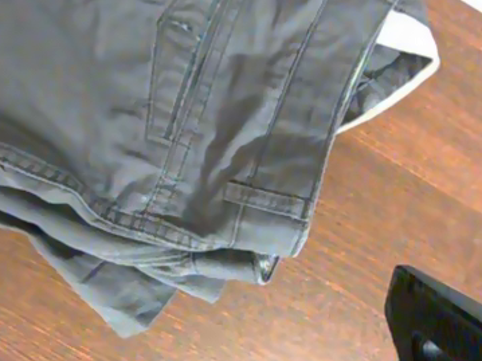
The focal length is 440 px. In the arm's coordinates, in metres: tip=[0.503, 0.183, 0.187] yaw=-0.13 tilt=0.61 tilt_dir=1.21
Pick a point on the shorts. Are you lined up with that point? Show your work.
Shorts: at (112, 97)
Spot straight below the gripper: (135, 233)
Offset right in the image: about -0.016 m
Offset up in the image: about 0.079 m
Image right, in the arm's axes = (cos(yaw), sin(yaw)) = (cos(-0.13), sin(-0.13)) = (0.992, -0.130)
Image up, in the arm's axes = (-sin(yaw), cos(yaw)) = (0.130, 0.992)
Move = offset right * image right + offset up * image up = -0.016 * (0.992, -0.130) + 0.079 * (0.130, 0.992) = (-0.006, 0.080) m
Goal = tip + move = (0.503, 0.183) + (-0.006, 0.080) = (0.497, 0.263) m
Length of the move = sqrt((-0.006)^2 + 0.080^2) = 0.080 m
Lined up (within 0.02 m)? 0.080 >= 0.02, so no
